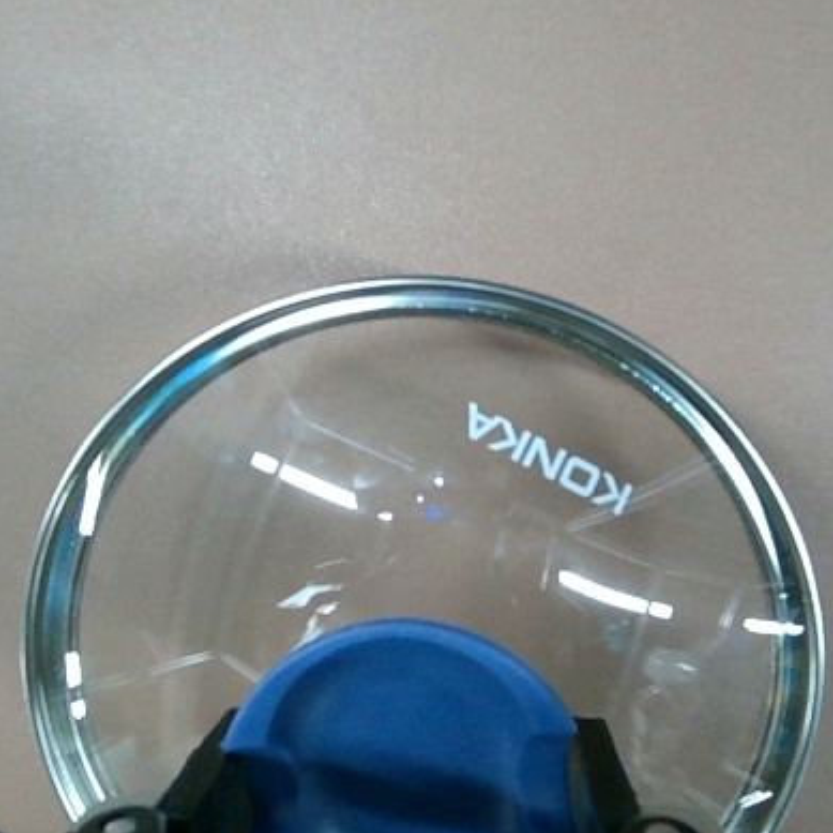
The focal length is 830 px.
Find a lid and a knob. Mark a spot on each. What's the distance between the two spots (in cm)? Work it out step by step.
Lid: at (416, 493), depth ≈ 20.4 cm
Knob: at (403, 786), depth ≈ 13.4 cm
Offset across the image ≈ 4.6 cm
Depth offset = 20.4 − 13.4 = 7.0 cm
Straight-line distance = √(offset across the image² + depth offset²) = √(4.6² + 7.0²) = 8.4 cm
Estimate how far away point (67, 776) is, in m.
0.176
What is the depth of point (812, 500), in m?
0.225
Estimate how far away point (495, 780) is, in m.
0.134
